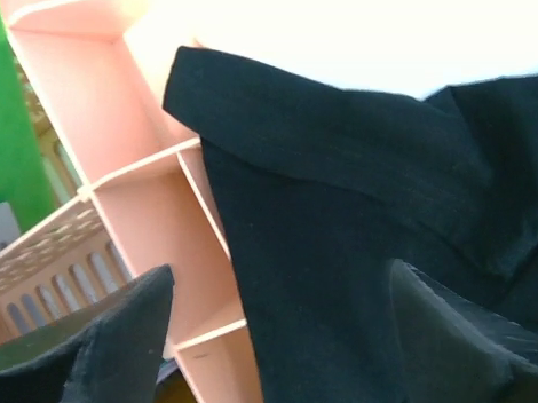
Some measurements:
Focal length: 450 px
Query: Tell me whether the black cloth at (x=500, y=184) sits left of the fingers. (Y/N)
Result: N
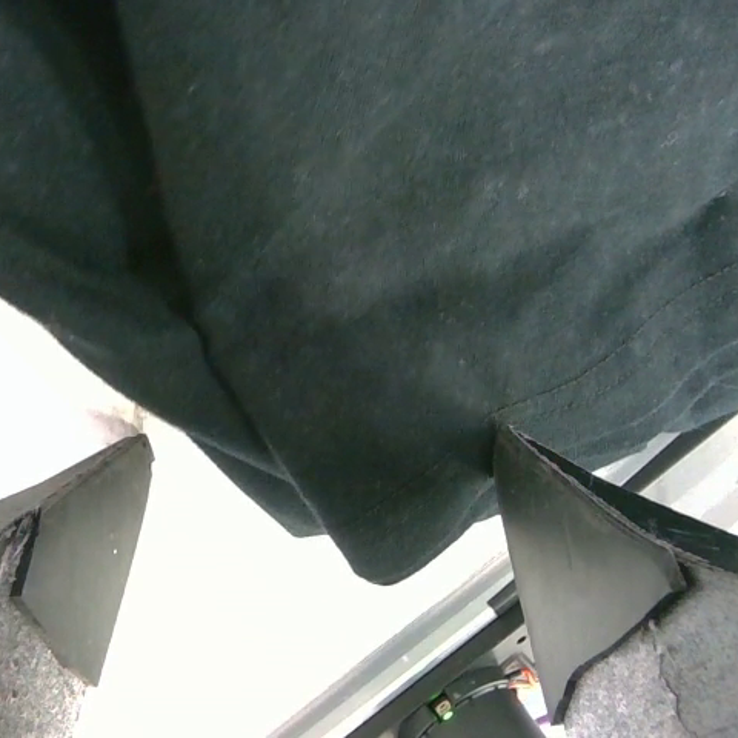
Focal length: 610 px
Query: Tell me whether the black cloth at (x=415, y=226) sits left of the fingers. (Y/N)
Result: N
